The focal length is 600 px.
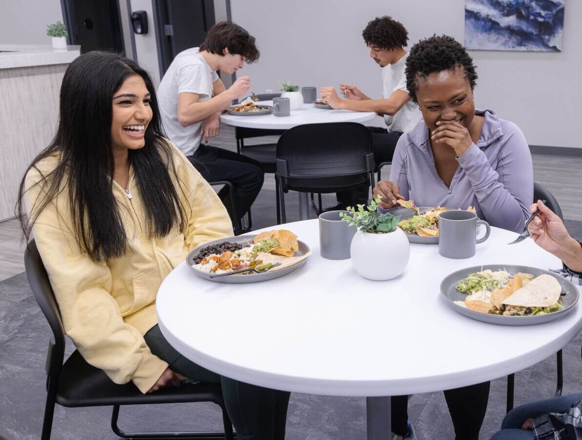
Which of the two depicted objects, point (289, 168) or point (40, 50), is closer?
point (289, 168)

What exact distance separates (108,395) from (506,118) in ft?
16.9

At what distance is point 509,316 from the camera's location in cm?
105

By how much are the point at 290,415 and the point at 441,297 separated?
3.49 ft

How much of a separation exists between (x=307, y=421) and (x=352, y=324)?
1044 millimetres

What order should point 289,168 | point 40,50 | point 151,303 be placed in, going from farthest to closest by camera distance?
1. point 40,50
2. point 289,168
3. point 151,303

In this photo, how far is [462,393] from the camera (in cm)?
153

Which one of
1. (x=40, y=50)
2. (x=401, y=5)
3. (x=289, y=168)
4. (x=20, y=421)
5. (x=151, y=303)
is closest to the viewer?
(x=151, y=303)

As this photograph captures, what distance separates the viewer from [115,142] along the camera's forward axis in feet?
5.40

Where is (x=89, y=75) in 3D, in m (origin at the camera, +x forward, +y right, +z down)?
(1.56, -0.52, -0.37)

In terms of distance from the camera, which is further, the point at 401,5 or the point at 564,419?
the point at 401,5

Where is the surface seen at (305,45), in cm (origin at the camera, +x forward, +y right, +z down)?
(664, 16, -191)

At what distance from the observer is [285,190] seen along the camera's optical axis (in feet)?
10.6

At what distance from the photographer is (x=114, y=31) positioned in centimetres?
794

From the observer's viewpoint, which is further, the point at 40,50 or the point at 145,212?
the point at 40,50

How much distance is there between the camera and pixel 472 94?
176 cm

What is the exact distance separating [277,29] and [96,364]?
5.87 m

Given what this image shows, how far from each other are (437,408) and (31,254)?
139 centimetres

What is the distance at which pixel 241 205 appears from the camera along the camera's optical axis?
3.44 meters

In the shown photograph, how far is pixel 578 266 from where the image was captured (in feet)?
4.03

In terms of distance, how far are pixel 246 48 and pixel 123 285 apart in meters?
2.17

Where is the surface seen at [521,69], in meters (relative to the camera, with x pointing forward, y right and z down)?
(5.59, 2.13, -1.39)

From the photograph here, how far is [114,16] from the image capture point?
25.8ft
